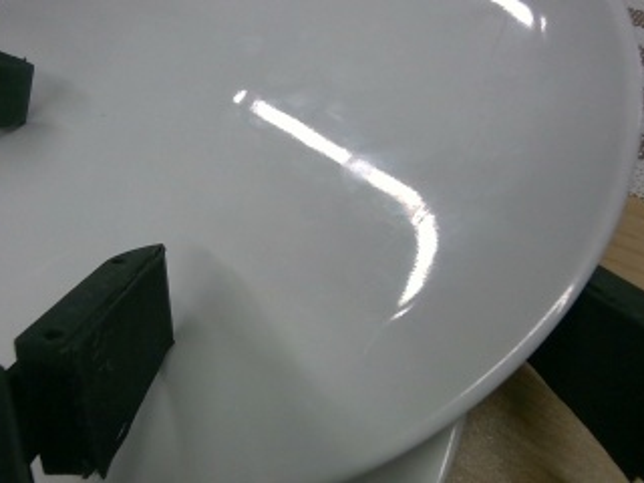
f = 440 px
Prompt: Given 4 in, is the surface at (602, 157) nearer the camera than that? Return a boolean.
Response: true

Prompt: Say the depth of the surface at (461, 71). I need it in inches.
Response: 4.0 in.

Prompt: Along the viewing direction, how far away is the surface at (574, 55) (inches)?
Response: Roughly 3.7 in.

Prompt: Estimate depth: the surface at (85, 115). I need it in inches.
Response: Roughly 5.7 in.

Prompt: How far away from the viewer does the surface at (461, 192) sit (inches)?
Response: Around 3.6 in.

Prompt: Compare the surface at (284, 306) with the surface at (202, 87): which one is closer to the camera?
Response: Looks like the surface at (284, 306).

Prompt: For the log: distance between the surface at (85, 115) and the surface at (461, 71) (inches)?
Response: About 4.7 in.

